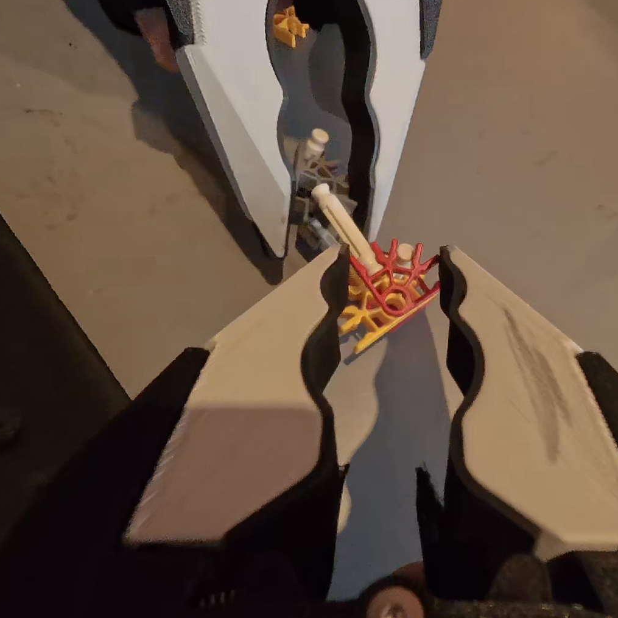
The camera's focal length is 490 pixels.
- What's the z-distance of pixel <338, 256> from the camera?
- Approx. 12.6cm.
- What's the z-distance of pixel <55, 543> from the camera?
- Approx. 6.9cm.
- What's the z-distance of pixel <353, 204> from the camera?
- Approx. 17.0cm.
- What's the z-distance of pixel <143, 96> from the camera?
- Approx. 22.3cm.
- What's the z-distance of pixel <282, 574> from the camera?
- Approx. 6.0cm.
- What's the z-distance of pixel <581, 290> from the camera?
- Approx. 17.7cm.
